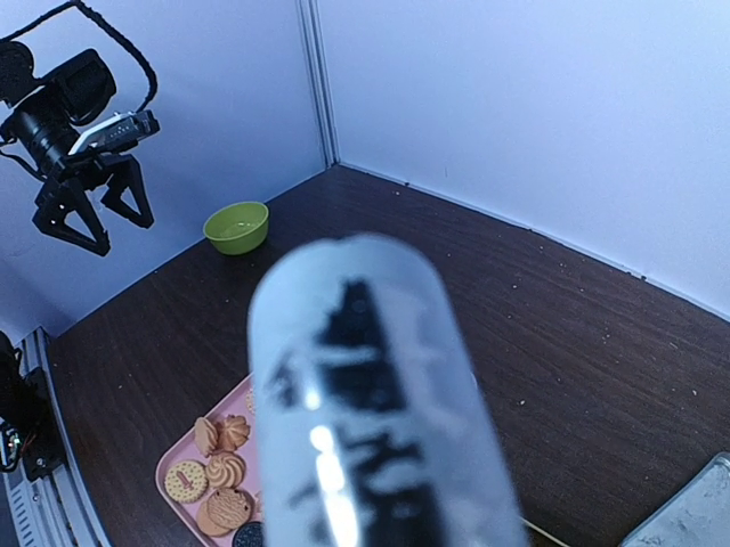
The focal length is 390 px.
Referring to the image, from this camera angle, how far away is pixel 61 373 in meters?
0.44

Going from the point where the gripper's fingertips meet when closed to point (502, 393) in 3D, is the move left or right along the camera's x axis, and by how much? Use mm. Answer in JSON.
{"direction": "right", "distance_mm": 137}

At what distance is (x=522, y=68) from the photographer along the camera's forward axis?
1.565 ft

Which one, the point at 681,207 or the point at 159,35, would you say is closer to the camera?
the point at 681,207

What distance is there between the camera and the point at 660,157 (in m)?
0.40

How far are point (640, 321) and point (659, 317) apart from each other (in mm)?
37

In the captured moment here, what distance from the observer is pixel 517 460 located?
32.0 cm

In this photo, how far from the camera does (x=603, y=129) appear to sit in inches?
17.34

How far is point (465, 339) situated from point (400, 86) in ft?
1.53

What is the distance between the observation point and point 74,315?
56.7cm

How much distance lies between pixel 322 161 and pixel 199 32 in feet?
1.37

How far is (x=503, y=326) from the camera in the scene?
45.0cm

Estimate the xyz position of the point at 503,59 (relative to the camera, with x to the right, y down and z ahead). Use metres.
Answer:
(0.196, -0.312, 0.490)

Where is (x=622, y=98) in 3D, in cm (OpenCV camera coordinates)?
(32.9, -22.6, 39.8)

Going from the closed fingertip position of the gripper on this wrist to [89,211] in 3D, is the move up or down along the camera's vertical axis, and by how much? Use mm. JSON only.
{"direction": "up", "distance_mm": 110}

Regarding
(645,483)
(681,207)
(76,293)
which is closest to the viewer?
(645,483)

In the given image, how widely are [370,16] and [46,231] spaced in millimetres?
615

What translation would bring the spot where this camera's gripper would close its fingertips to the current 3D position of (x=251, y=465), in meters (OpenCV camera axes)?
(-0.120, 0.139, 0.247)

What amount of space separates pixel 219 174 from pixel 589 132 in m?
0.65

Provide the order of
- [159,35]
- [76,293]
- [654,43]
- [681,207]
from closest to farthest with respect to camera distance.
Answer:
1. [654,43]
2. [681,207]
3. [159,35]
4. [76,293]

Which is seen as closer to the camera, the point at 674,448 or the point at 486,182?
the point at 674,448

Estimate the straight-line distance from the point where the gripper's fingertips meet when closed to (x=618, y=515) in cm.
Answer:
32.6

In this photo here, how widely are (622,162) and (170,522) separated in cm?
69.3

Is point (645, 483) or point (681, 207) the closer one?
point (645, 483)

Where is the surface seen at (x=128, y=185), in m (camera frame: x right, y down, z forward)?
(-0.278, -0.099, 0.378)

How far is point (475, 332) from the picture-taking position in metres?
0.45

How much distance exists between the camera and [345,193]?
0.74 meters
